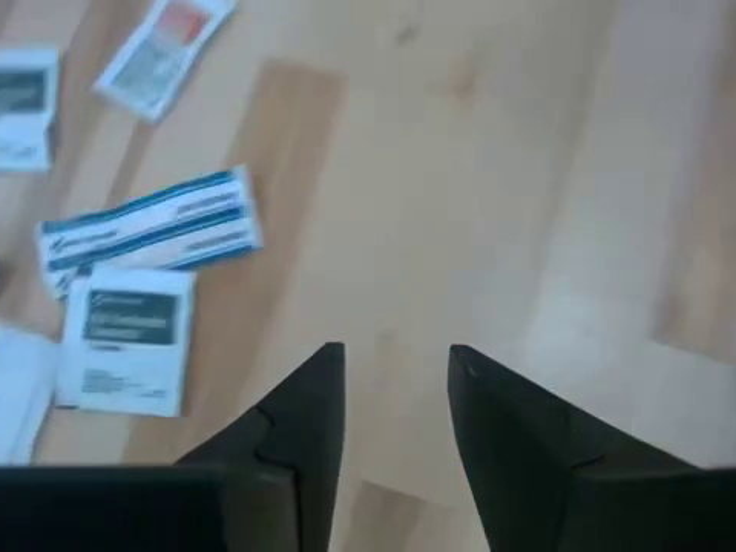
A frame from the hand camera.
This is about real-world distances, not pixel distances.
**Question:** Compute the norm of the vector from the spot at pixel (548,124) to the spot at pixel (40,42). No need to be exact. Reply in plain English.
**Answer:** ~9 in

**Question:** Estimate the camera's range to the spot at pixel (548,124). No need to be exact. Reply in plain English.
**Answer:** Estimated at 8 in.

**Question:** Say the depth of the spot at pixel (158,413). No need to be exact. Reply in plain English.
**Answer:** Its depth is about 7 in.

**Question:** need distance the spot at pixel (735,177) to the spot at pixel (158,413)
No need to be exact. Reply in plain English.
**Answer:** roughly 9 in

